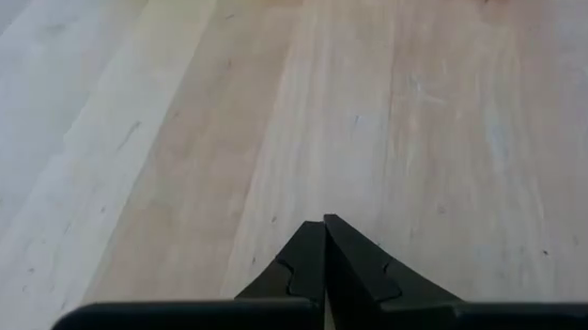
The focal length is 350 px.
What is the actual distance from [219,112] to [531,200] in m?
0.120

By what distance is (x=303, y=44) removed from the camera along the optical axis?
158mm

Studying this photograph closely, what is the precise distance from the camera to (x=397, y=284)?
0.064 metres

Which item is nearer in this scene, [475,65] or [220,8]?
[475,65]

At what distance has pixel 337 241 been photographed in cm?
8.6

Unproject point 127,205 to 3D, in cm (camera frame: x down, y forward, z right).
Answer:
(1.6, 13.3, -6.5)

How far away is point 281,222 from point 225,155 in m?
0.037

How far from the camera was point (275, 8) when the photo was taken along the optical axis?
0.173 metres

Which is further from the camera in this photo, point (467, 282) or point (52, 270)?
point (52, 270)

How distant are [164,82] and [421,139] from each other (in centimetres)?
11.7

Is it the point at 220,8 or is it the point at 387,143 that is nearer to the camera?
the point at 387,143

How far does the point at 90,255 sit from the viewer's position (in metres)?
0.125

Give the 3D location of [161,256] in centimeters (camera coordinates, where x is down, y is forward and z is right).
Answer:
(3.2, 12.0, -4.6)

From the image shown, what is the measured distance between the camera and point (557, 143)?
0.123 meters

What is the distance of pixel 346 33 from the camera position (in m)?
0.158

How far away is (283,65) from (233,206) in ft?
0.224

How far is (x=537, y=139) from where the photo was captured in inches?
4.90

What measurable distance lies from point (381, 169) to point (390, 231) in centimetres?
2.3

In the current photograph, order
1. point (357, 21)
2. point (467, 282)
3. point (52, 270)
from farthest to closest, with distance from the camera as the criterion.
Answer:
point (357, 21), point (52, 270), point (467, 282)

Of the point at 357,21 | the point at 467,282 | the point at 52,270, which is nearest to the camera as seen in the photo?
the point at 467,282

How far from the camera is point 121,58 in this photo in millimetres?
176

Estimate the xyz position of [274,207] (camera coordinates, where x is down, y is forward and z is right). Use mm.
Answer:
(15, 122, -7)

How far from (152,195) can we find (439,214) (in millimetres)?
105
